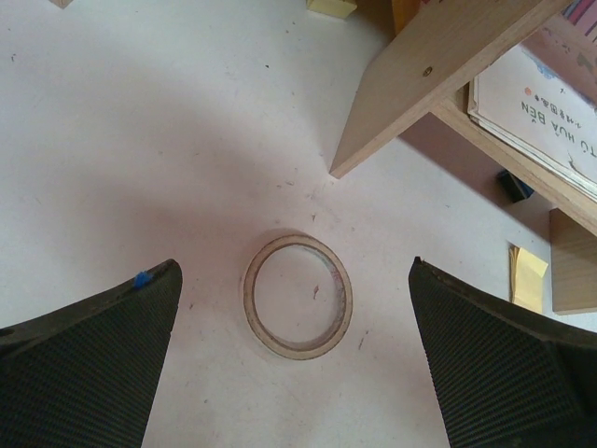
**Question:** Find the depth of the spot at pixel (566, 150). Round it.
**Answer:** 11 in

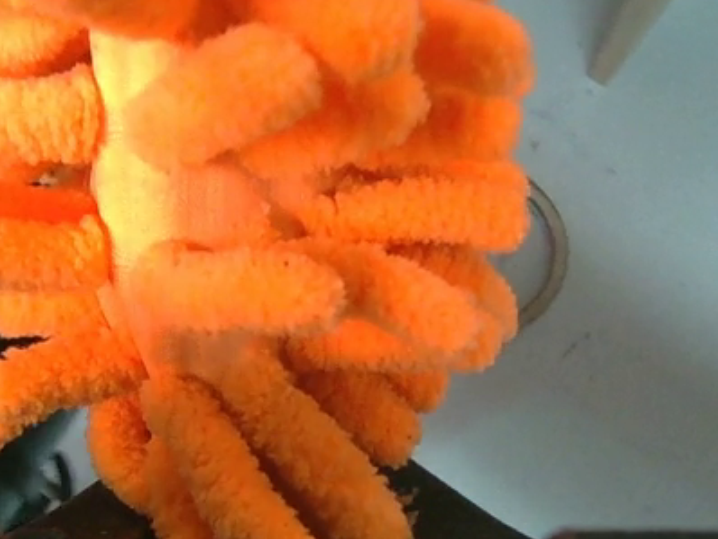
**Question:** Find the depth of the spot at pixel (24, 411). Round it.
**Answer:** 3 in

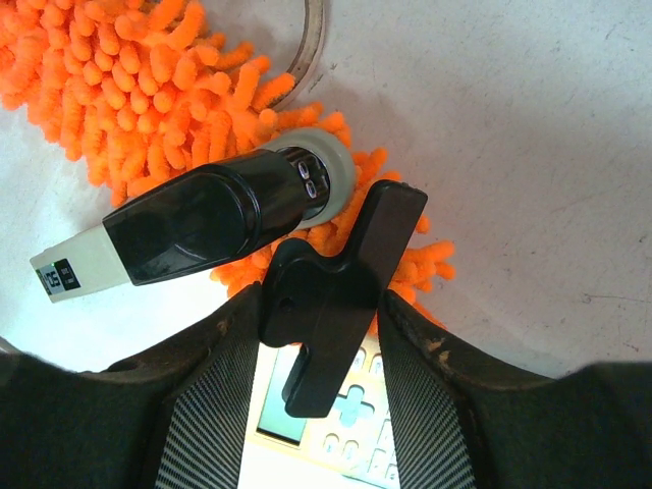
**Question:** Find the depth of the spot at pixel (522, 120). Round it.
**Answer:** 7 in

